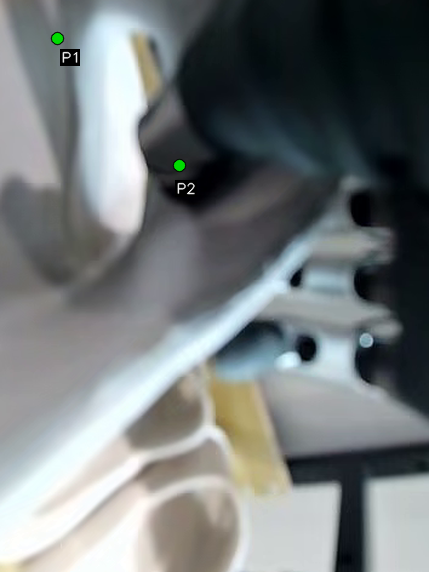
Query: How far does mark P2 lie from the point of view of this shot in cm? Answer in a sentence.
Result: That's 9 cm.
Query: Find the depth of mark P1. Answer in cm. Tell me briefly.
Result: 11 cm, roughly.
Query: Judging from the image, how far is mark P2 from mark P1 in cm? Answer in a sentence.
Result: I get 6 cm.
